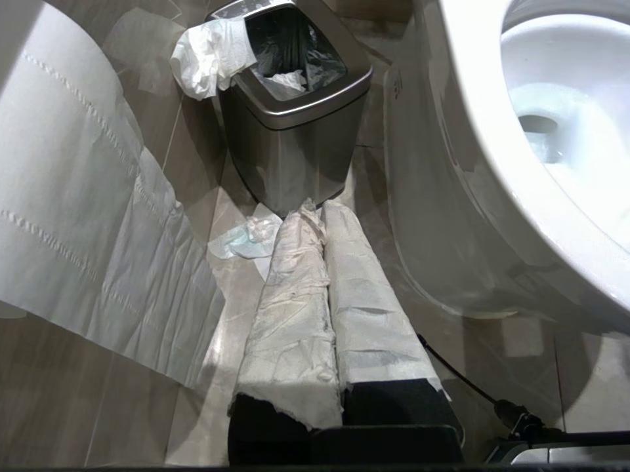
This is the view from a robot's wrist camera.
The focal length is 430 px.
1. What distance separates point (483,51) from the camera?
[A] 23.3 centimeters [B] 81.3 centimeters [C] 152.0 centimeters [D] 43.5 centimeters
[D] 43.5 centimeters
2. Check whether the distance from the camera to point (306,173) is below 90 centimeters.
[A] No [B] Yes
[B] Yes
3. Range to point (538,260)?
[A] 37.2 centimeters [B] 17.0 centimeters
[A] 37.2 centimeters
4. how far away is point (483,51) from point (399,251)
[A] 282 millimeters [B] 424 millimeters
[B] 424 millimeters
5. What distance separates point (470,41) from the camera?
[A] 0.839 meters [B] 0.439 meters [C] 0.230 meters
[B] 0.439 meters
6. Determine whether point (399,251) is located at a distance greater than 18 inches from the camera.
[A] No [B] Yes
[B] Yes
